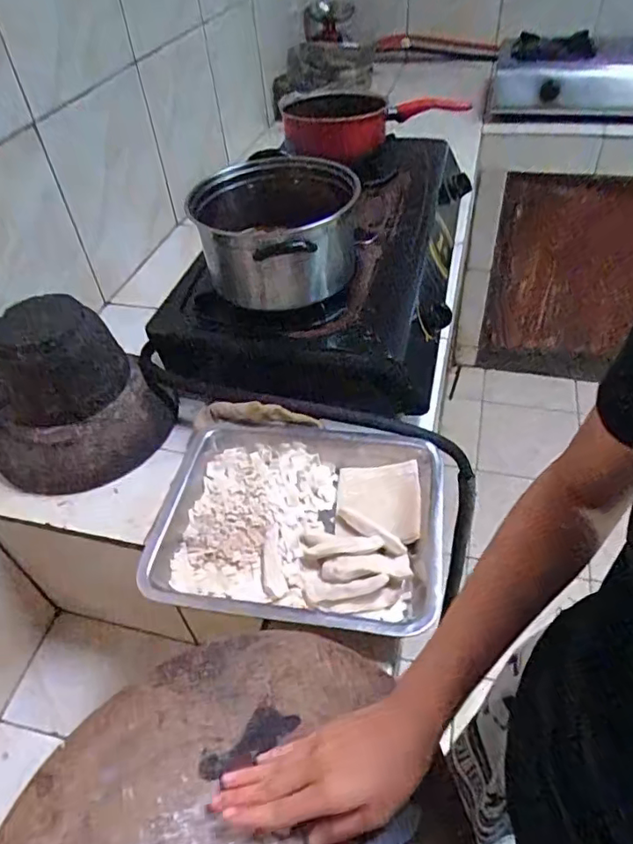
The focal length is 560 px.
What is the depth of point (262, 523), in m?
0.599
